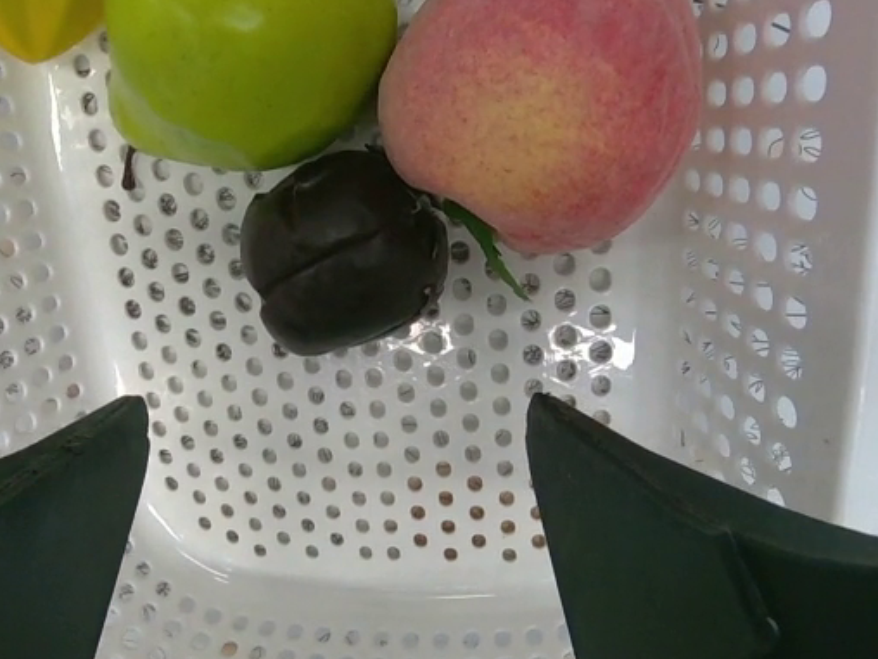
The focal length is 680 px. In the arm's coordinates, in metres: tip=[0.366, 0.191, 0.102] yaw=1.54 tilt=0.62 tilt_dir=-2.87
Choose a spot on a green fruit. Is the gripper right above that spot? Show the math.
Green fruit: at (251, 11)
Spot straight below the gripper: (368, 356)
Offset right in the image: about -0.022 m
Offset up in the image: about 0.084 m
Image right, in the arm's axes = (cos(yaw), sin(yaw)) = (cos(1.54), sin(1.54)) = (0.031, 1.000)
Image up, in the arm's axes = (-sin(yaw), cos(yaw)) = (-1.000, 0.031)
Move = offset right * image right + offset up * image up = -0.022 * (0.031, 1.000) + 0.084 * (-1.000, 0.031) = (-0.085, -0.019) m
New position = tip + move = (0.366, 0.191) + (-0.085, -0.019) = (0.281, 0.172) m
Distance to move = sqrt((-0.085)^2 + (-0.019)^2) = 0.087 m
Lined up (within 0.02 m)? 0.087 >= 0.02, so no
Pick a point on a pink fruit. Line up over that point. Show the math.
Pink fruit: at (543, 85)
Spot straight below the gripper: (368, 356)
Offset right in the image: about 0.040 m
Offset up in the image: about 0.068 m
Image right, in the arm's axes = (cos(yaw), sin(yaw)) = (cos(1.54), sin(1.54)) = (0.031, 1.000)
Image up, in the arm's axes = (-sin(yaw), cos(yaw)) = (-1.000, 0.031)
Move = offset right * image right + offset up * image up = 0.040 * (0.031, 1.000) + 0.068 * (-1.000, 0.031) = (-0.067, 0.042) m
New position = tip + move = (0.366, 0.191) + (-0.067, 0.042) = (0.299, 0.233) m
Distance to move = sqrt((-0.067)^2 + 0.042^2) = 0.079 m
Lined up already (within 0.02 m)? 0.079 >= 0.02, so no
